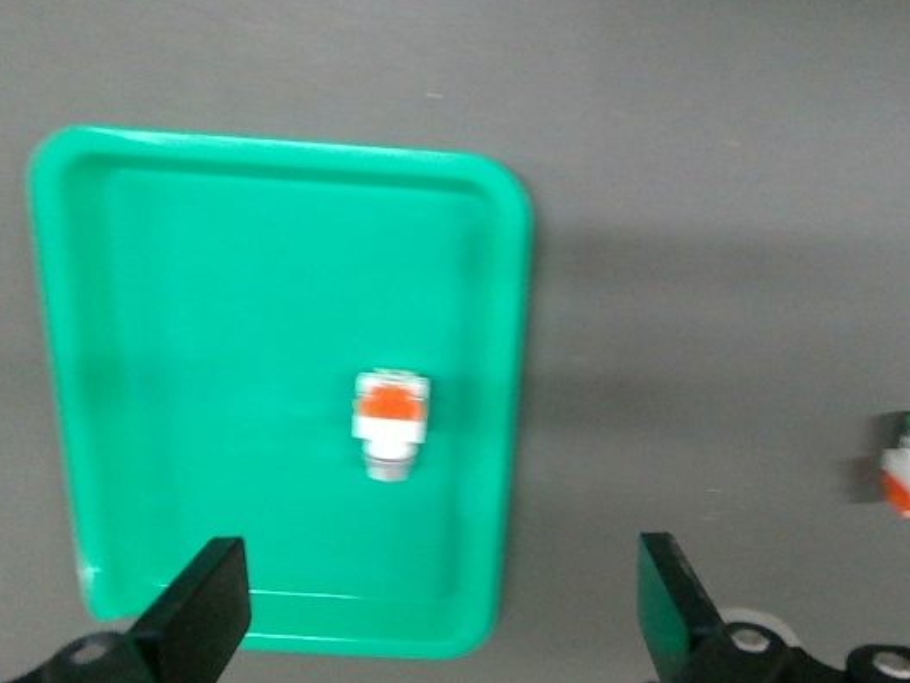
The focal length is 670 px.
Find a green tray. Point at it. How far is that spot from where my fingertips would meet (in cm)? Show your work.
Where the fingertips would meet: at (445, 579), depth ≈ 16.4 cm
Green tray: at (224, 275), depth ≈ 39.2 cm
Ahead = object depth - fingertip depth = 39.2 - 16.4 = 22.8 cm
Right of the fingertips ≈ -14.4 cm
Down from the fingertips ≈ -9.2 cm
Straight-line distance = √(ahead² + right² + down²) = √(22.8² + (-14.4)² + (-9.2)²) = 28.5 cm
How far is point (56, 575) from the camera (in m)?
0.46
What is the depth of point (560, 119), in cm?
36.7
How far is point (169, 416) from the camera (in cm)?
42.0
